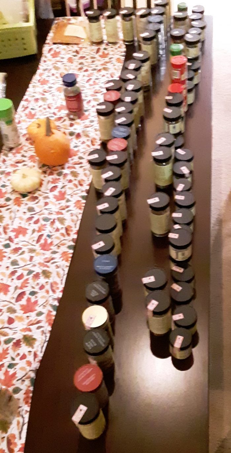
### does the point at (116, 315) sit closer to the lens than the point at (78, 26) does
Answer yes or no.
yes

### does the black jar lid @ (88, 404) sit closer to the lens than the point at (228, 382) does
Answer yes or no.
yes

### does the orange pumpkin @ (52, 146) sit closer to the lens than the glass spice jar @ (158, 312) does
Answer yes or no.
no

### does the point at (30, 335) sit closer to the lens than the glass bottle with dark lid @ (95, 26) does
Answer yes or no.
yes

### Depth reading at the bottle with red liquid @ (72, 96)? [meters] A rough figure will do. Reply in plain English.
The bottle with red liquid @ (72, 96) lies at roughly 1.6 m from the camera.

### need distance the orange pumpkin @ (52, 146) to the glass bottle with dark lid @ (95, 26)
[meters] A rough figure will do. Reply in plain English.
The straight-line distance between the orange pumpkin @ (52, 146) and the glass bottle with dark lid @ (95, 26) is 0.5 m.

